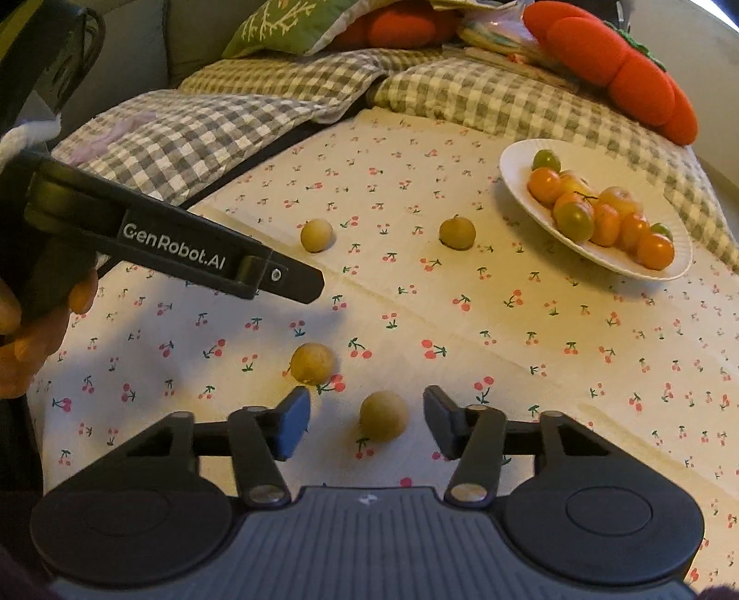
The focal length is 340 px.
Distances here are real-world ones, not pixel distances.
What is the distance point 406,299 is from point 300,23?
0.52 meters

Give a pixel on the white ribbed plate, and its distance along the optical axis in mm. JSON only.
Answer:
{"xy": [517, 157], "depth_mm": 294}

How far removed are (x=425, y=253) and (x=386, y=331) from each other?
8.1cm

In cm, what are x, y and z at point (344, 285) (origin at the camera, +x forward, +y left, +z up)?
(25.4, 1.6, 2.2)

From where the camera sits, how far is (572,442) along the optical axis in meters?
0.07

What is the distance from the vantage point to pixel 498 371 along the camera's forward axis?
20.5 cm

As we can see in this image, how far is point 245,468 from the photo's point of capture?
0.06 meters

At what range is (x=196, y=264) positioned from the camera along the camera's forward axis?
0.10 m

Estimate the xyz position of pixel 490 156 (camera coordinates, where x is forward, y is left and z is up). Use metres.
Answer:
(0.361, -0.149, 0.190)

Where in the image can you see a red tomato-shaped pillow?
(614, 60)

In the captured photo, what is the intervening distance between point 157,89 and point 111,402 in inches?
30.31

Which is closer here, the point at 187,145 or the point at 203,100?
the point at 187,145

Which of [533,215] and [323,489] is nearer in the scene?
[323,489]

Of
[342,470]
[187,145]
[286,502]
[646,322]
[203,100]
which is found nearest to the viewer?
[286,502]

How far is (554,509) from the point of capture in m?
0.05

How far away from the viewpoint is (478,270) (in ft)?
0.84

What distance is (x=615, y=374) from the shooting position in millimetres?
196

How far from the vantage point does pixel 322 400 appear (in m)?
0.20

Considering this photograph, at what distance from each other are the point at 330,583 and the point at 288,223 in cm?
29.8
